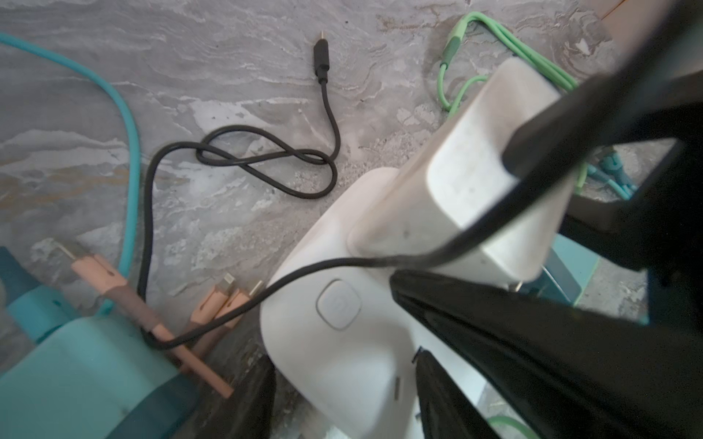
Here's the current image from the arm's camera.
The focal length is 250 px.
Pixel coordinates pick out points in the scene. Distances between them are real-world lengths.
Straight-line distance, pixel (623, 249) to pixel (300, 219): thirteen centimetres.
Looking through the camera, pixel (72, 298) is about nine centimetres away.
The z-distance from the camera to pixel (385, 101) is sixteen centimetres.
Taking depth into account, pixel (72, 298) and pixel (385, 101) are eighteen centimetres apart.
From the viewpoint of this photo, pixel (300, 219) is thirteen centimetres away.
Along the camera's viewing axis, pixel (54, 368) is seven centimetres out.
